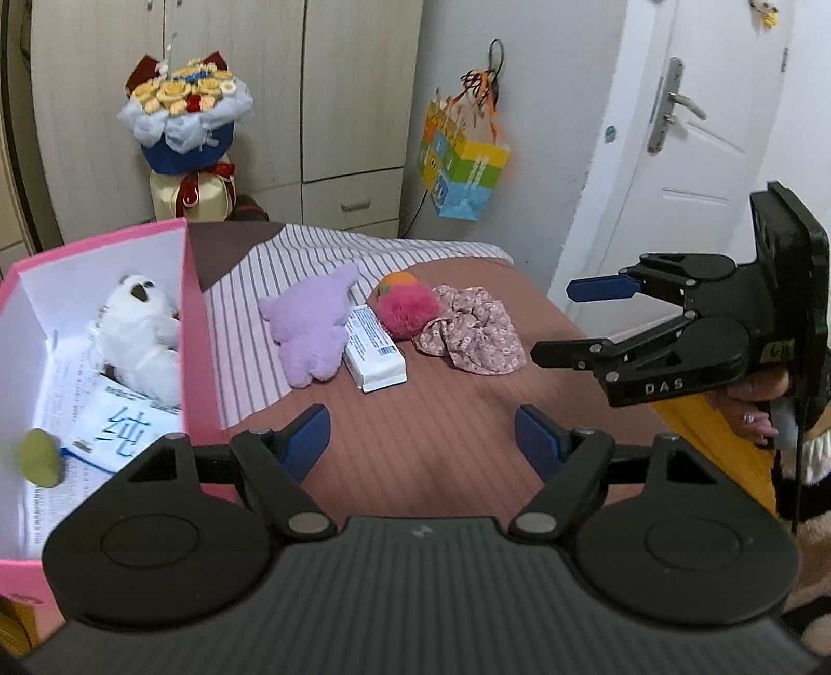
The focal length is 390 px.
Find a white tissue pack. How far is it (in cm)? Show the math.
Position in the image: (374, 348)
Endpoints: (346, 362), (390, 338)
Size in pixels = √((390 - 346)² + (362 - 338)²) = 50 px
Real size ≈ 4.4 cm
Depth = focal length × real size / size in pixels = 390 × 4.4 / 50 = 34.3 cm
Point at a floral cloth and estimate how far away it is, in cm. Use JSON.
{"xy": [473, 332], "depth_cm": 33.5}
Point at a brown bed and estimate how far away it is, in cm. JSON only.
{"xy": [416, 416], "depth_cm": 30.1}
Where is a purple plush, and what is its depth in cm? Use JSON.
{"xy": [312, 327], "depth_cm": 30.8}
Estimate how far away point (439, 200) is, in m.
0.828
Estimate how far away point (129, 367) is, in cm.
23.0
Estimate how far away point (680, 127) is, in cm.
62.8
